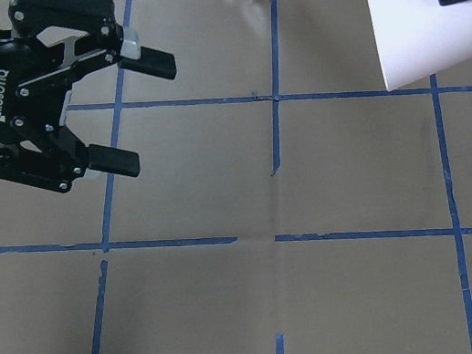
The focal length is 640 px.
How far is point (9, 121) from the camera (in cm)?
40.9
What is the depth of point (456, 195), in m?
0.899
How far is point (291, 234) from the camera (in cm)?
88.8
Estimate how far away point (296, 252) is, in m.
0.872
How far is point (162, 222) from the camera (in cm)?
90.3
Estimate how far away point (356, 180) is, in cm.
91.4
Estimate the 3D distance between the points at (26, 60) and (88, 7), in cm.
4.9
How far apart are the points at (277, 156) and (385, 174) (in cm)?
16.0
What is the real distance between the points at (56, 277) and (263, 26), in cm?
51.9
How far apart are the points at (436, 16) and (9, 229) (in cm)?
68.1
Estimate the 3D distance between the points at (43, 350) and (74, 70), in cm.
53.5
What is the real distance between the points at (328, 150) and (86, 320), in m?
0.419
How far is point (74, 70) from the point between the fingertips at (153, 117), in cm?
7.2
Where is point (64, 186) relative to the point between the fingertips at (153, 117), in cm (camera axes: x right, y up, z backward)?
-6.9, -4.7, -1.9
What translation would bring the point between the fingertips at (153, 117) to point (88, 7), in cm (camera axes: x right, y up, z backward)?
-2.9, 5.3, 6.4
